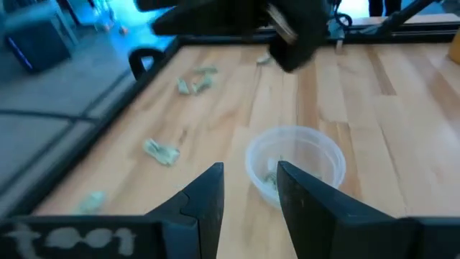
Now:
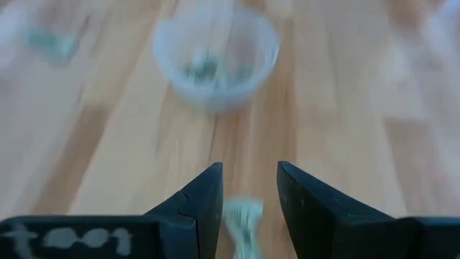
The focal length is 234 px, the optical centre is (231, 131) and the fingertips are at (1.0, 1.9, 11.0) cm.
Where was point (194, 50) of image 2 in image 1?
[268, 159]
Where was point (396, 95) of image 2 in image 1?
out of view
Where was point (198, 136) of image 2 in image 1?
[278, 233]
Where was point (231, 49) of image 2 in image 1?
[300, 155]
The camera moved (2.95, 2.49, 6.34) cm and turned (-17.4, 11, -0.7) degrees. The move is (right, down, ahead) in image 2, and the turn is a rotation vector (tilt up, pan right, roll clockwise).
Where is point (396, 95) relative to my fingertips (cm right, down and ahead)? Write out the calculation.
Match in image 1: out of view, so can't triangulate
Depth by eye ≈ 24.7 cm
Right of the camera ≈ 17.7 cm
Down from the camera ≈ -3.9 cm
From the fingertips = (right, down, depth) − fingertips = (17.7, -3.9, 24.7) − (1.0, 1.9, 11.0) = (16.7, -5.8, 13.7) cm
Between the fingers? no
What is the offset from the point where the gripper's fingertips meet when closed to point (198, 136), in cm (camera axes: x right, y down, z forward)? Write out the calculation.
Match in image 1: (278, 233)
Lens distortion: small
With the camera's turn undone = (278, 233) rotated by (17.4, -11, 0.7) degrees = (230, 155)
Disparity in x = 230 − 198 = 32 px
Pixels from centre = 230 − 231 = -1 px
Depth = (focal length × move right − pixels from centre × move ahead) ÷ disparity = (234 × 2.95 − (-1) × 6.34) ÷ 32 = (690.3 − (-6.34)) ÷ 32 = 696.64 ÷ 32 = 21.8 cm
Right of the camera = (x − centre x) × depth ÷ focal length = (198 − 231) × 21.8 ÷ 234 = -3.1 cm
Down from the camera = (y − centre y) × depth ÷ focal length = (136 − 131) × 21.8 ÷ 234 = 0.5 cm
From the fingertips = (right, down, depth) − fingertips = (-3.1, 0.5, 21.8) − (1.0, 1.9, 11.0) = (-4.1, -1.4, 10.8) cm
Between the fingers? no
